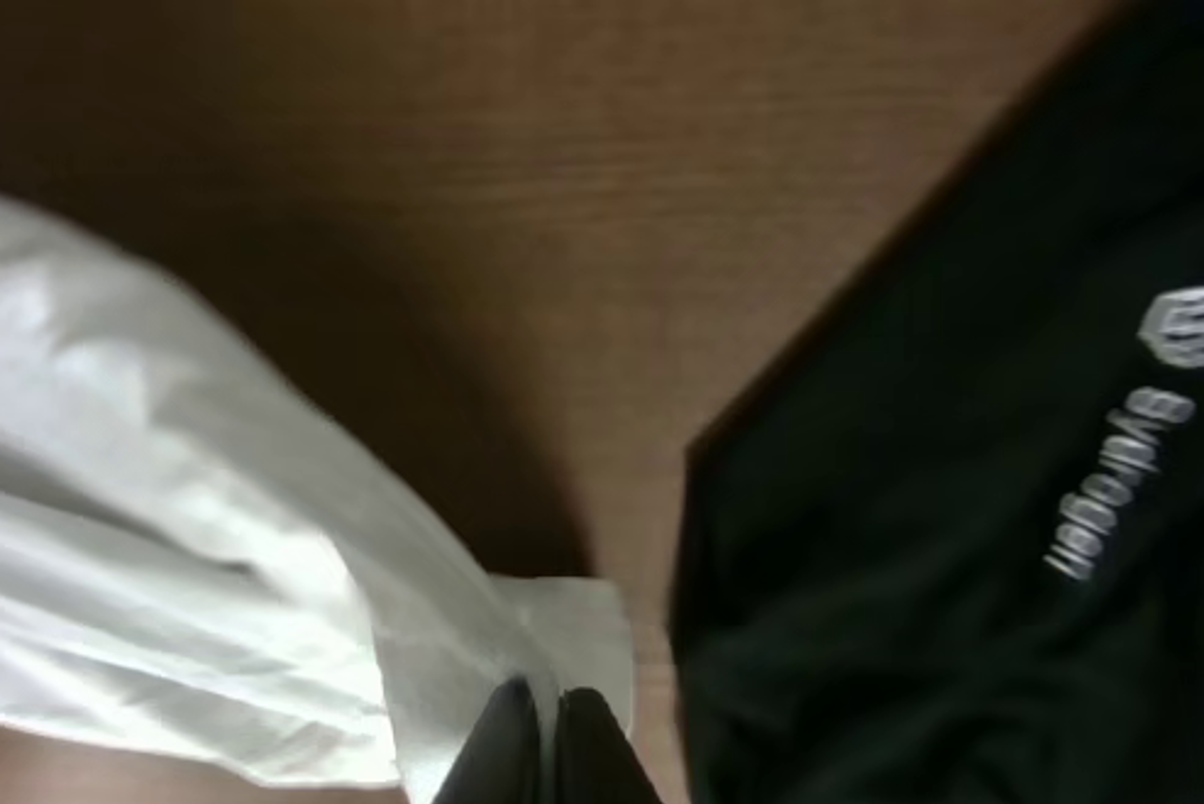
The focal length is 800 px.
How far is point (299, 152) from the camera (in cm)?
25.6
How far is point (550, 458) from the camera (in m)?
0.277
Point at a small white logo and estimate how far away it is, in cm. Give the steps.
Location: (1200, 321)
Edges: (1199, 289), (1199, 367)
Span in the image = 367 - 289 = 78 px
Physical span ≈ 2.3 cm
Distance from the camera = focal length · physical span / span in the image = 800 · 2.3 / 78 = 23.6 cm
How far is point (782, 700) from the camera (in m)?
0.275
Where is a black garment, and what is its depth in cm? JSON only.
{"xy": [978, 709], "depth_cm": 26.6}
